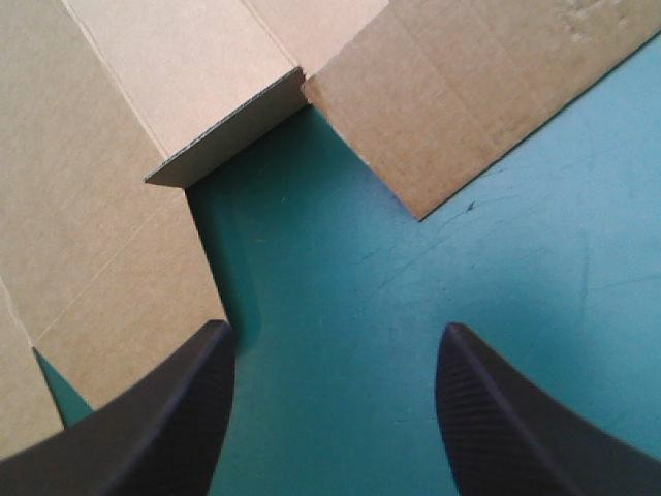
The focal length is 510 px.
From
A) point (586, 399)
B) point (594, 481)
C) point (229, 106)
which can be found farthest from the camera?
point (229, 106)

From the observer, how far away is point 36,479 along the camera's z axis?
0.197 feet

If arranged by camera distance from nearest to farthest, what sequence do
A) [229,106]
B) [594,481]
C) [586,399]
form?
[594,481]
[586,399]
[229,106]

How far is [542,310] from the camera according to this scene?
0.257 metres

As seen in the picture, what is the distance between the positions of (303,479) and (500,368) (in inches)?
9.23

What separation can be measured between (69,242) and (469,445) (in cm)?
33.7

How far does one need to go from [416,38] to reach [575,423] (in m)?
0.200

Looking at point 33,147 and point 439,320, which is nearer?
point 439,320

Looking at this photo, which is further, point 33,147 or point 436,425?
point 33,147

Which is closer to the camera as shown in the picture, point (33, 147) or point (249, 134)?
point (249, 134)

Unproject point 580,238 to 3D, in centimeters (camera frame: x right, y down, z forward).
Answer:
(12.5, 0.7, 25.5)

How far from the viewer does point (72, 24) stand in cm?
37.5

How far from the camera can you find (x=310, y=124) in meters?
0.315

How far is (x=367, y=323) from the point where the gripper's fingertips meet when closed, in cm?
16.9

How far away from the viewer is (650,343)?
23.9 cm

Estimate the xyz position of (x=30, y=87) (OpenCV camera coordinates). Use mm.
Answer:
(-222, -102, 383)

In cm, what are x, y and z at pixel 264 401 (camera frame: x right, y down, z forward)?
(-3.8, 10.6, 30.6)

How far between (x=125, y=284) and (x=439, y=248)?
0.206m

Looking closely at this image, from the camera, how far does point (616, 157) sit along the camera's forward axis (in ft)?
0.831

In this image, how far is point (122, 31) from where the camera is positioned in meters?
0.360

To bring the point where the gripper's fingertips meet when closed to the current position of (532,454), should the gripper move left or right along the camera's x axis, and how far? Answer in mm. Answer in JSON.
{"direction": "right", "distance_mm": 26}

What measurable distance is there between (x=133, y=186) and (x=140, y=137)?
33 millimetres

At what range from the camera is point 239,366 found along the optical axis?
314 millimetres

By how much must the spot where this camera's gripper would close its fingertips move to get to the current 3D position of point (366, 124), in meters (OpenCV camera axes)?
(0.017, -0.082, 0.132)

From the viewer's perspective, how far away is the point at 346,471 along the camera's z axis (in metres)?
0.284

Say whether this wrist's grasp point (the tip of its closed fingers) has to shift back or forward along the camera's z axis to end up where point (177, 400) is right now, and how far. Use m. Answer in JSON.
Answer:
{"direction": "back", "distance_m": 0.039}

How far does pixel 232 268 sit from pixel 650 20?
264mm
